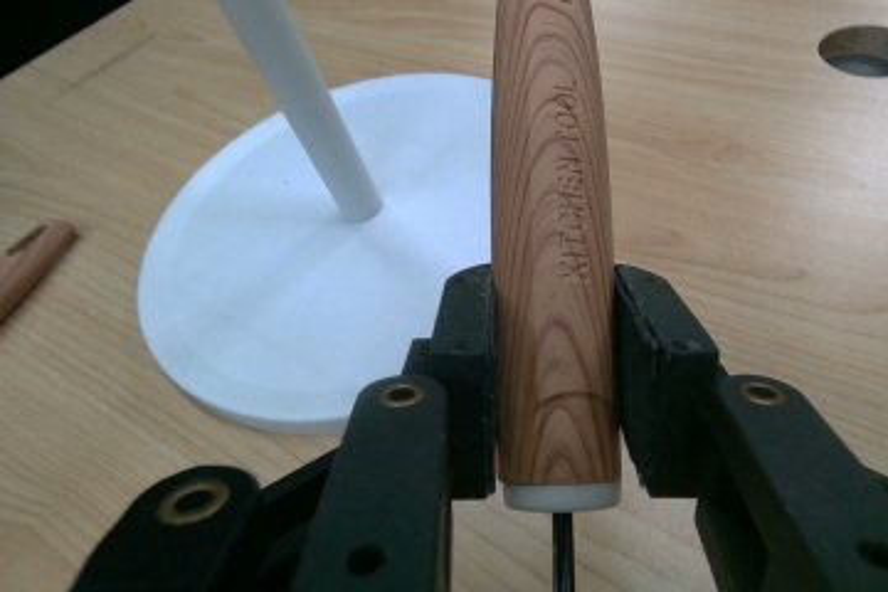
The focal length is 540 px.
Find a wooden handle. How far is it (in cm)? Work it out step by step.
Pixel: (553, 240)
Opposite edges: (494, 243), (610, 240)
Size in the image = √((610 - 494)² + (243 - 240)²) = 116 px
Real size ≈ 2.1 cm
Depth = focal length × real size / size in the image = 540 × 2.1 / 116 = 9.8 cm
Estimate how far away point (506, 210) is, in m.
0.096
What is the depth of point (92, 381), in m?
0.224
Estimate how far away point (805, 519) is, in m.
0.051
